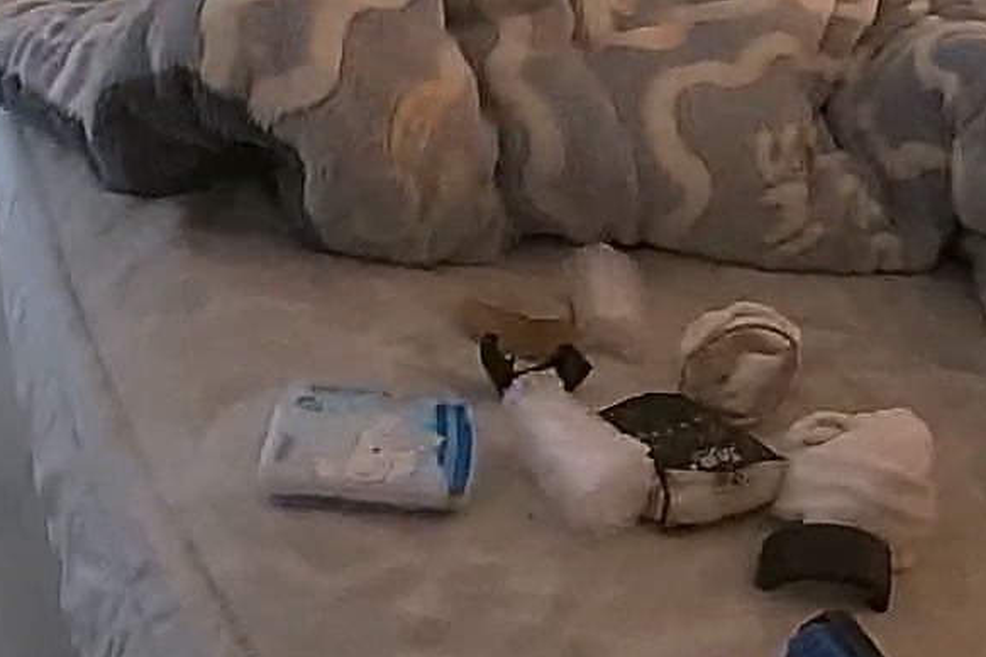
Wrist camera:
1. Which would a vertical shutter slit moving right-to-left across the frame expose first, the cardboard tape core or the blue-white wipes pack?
the cardboard tape core
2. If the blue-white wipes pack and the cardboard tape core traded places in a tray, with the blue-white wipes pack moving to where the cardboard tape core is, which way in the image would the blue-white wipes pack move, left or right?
right
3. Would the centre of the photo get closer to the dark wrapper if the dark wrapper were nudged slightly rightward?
no
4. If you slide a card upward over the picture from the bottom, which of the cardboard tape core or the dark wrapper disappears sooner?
the dark wrapper
